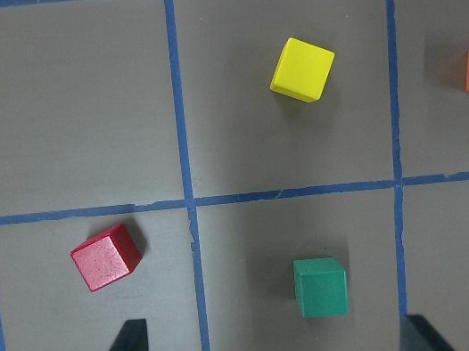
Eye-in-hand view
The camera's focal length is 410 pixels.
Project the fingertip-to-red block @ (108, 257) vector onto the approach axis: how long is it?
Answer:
26.4 centimetres
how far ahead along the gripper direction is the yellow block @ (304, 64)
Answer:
26.6 centimetres
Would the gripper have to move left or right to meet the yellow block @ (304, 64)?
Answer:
right
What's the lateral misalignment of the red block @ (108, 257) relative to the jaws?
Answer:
left: 14.8 centimetres
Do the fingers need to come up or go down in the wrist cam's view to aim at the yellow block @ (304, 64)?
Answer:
up
